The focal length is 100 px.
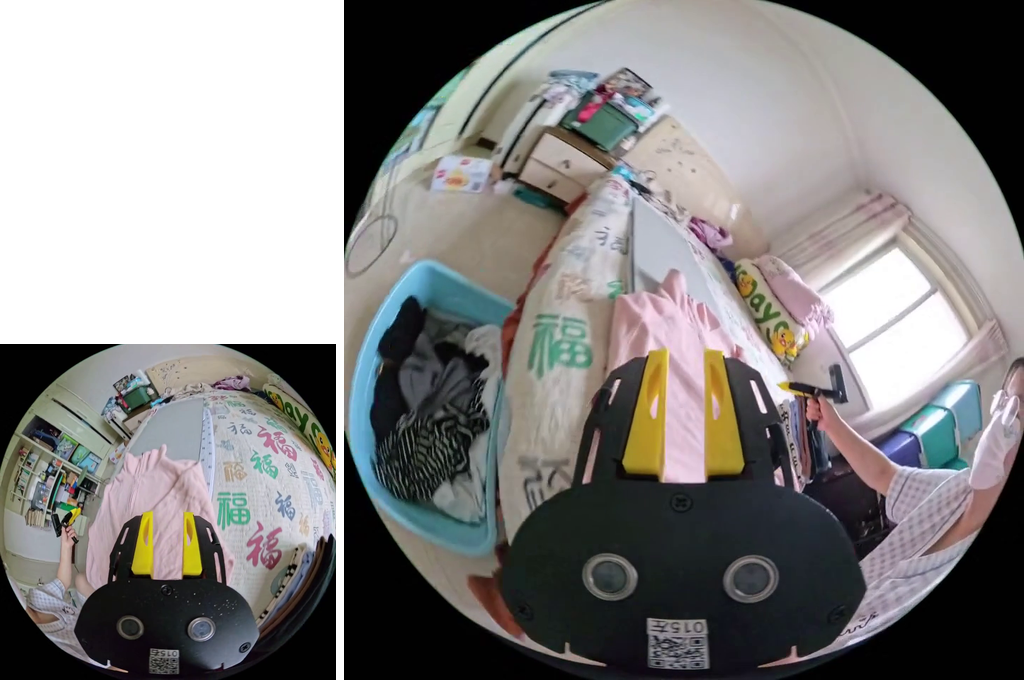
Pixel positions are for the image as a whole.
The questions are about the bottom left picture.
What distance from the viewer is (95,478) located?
2.09m

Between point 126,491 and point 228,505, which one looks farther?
point 126,491

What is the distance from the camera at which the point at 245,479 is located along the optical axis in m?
0.30

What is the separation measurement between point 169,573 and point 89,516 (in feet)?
8.76

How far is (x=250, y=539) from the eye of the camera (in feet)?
0.84

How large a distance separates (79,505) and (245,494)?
11.947 feet

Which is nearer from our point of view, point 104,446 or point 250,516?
point 250,516

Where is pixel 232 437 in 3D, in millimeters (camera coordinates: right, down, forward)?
(326, -402, 356)

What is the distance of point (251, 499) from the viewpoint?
0.28m

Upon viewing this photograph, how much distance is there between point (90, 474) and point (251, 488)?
327.8 cm

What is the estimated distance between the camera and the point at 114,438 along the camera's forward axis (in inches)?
89.77

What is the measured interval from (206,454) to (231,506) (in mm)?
266

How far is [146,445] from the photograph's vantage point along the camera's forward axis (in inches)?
23.94

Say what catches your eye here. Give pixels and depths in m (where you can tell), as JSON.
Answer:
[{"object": "grey mat", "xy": [171, 431], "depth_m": 0.550}, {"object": "pink long sleeve", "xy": [157, 490], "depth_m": 0.438}, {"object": "quilted bed cover", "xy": [266, 484]}]

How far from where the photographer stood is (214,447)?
0.39 m

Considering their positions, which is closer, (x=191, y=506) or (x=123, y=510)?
(x=191, y=506)

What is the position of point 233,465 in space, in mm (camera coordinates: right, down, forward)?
(266, -208, 331)

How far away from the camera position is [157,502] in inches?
16.43
